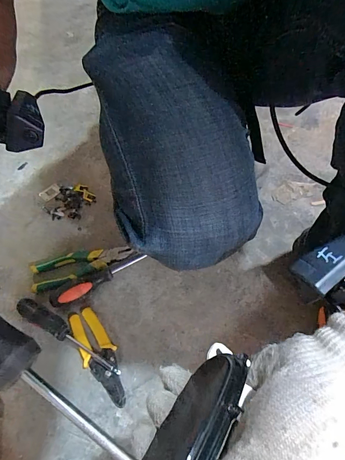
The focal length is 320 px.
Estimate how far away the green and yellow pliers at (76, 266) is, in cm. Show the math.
Edge pixels: (33, 280), (133, 250)
Real size across the line of sight ~ 19.4 cm
Apparent size = sqrt((133 - 33)**2 + (280 - 250)**2) = 104 px
Distance from the camera = focal length * real size / apparent size = 320 * 19.4 / 104 = 59.7 cm
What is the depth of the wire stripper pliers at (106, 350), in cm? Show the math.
Edge pixels: (84, 307), (119, 407)
Real size across the line of sight ~ 16.7 cm
Apparent size = sqrt((119 - 84)**2 + (407 - 307)**2) = 106 px
Distance from the camera = focal length * real size / apparent size = 320 * 16.7 / 106 = 50.4 cm
